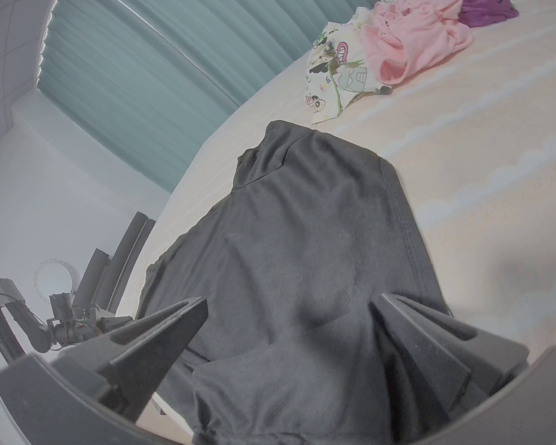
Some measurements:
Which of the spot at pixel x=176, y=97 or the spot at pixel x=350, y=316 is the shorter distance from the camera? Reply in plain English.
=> The spot at pixel x=350, y=316, it seems.
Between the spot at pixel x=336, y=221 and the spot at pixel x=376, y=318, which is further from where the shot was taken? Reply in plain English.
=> I think the spot at pixel x=336, y=221.
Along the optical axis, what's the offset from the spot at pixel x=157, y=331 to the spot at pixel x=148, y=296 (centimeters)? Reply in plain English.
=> Depth difference is 31.3 cm.
